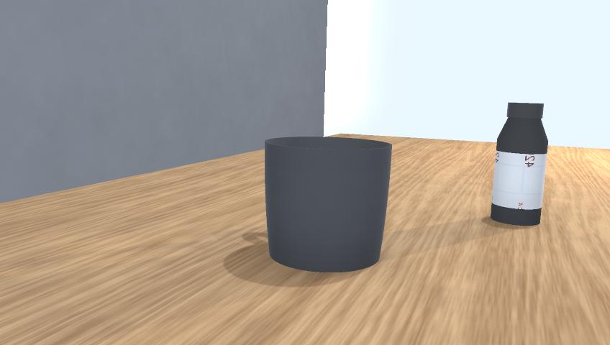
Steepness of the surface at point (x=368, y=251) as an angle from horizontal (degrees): 84 deg
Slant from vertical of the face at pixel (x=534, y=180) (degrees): 0 deg
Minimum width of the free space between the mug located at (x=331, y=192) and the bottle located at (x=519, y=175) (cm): 15 cm
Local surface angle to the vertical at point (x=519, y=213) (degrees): 0 deg
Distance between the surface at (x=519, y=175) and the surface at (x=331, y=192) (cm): 22 cm
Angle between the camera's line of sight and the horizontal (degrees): 9 deg
